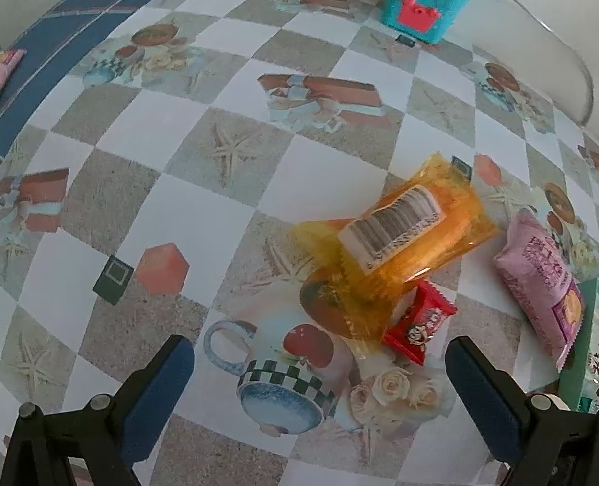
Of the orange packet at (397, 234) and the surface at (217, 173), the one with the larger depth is the surface at (217, 173).
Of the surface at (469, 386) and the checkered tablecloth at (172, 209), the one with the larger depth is the checkered tablecloth at (172, 209).
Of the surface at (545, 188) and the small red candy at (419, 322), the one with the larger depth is the surface at (545, 188).
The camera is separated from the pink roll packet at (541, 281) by 5.7 in.
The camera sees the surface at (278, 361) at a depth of 5.8 in.
